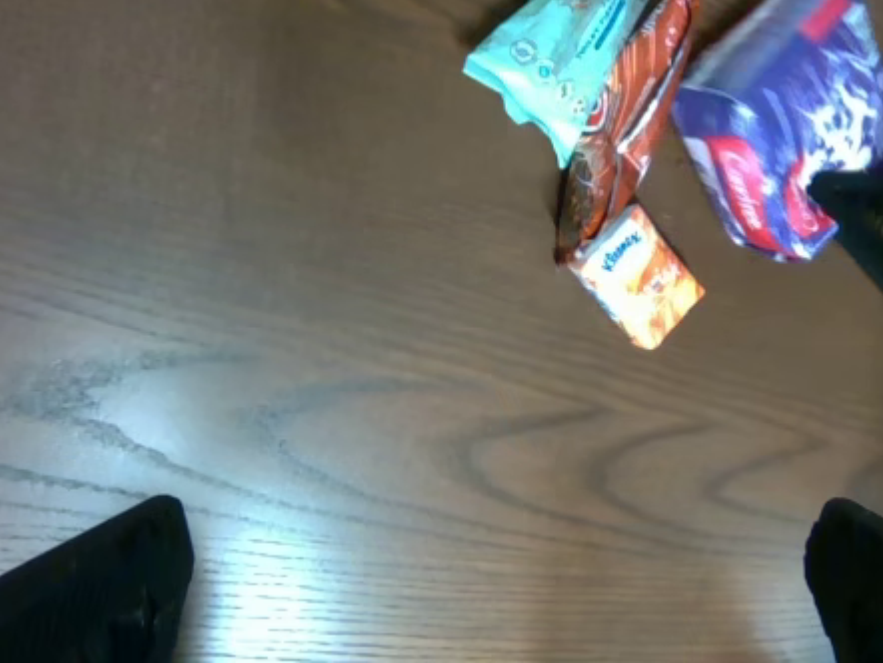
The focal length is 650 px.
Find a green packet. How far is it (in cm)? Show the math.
Position in the image: (546, 54)
Edge pixels: (516, 12), (613, 63)
Apparent span = √((613 − 516)² + (63 − 12)²) = 110 px
Real span ≈ 5.8 cm
Depth = focal length × real span ÷ apparent span = 650 × 5.8 ÷ 110 = 34.3 cm
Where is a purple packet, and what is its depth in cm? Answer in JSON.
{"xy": [786, 106], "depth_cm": 36.0}
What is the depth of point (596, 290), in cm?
37.4
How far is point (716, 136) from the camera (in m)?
0.362
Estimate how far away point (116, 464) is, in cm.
31.9
